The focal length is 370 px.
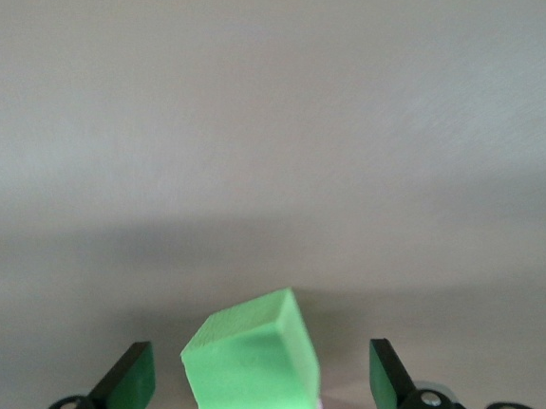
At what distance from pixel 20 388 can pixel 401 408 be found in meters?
0.31

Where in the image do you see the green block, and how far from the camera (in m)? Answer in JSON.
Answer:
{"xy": [254, 377], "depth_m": 0.171}

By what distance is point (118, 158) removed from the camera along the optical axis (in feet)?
0.85

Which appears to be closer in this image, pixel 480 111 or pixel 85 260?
pixel 480 111

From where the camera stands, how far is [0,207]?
0.28 m

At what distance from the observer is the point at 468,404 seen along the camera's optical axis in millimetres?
232

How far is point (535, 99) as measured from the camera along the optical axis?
213mm

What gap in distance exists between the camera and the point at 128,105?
0.831 ft

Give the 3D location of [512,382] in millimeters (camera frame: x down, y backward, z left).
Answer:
(115, -227, -154)

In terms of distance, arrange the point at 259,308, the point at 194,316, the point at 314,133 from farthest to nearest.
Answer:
the point at 194,316 > the point at 314,133 > the point at 259,308

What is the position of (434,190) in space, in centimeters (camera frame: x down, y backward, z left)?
(-0.9, -22.6, -10.1)

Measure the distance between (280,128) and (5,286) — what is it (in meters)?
0.24

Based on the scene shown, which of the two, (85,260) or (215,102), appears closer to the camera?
(215,102)

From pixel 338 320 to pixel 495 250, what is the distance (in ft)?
0.36

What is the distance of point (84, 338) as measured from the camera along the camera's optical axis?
0.895 feet

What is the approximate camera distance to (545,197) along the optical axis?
0.708 ft

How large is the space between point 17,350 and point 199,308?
150mm

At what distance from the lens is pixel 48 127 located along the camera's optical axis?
264 mm
